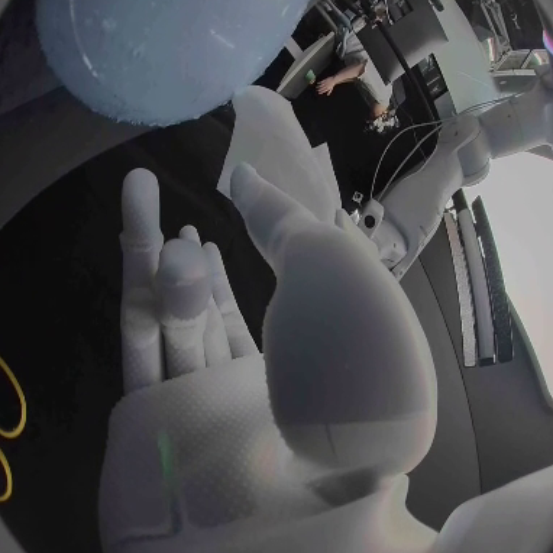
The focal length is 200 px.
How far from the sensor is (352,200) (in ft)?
8.82

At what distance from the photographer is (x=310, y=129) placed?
2264 mm

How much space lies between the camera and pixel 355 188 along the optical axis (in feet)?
8.48

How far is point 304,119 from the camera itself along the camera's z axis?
7.274 ft
